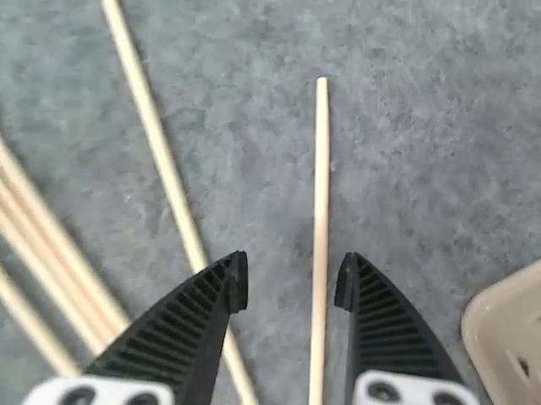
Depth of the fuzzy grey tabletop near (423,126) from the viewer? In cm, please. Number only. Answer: 16.4
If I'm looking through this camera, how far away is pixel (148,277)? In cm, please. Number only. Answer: 15.7
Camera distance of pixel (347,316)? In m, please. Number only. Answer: 0.163
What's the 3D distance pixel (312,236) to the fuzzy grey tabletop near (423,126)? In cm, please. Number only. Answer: 6.7
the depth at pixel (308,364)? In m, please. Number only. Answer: 0.163
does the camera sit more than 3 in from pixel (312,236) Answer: Yes
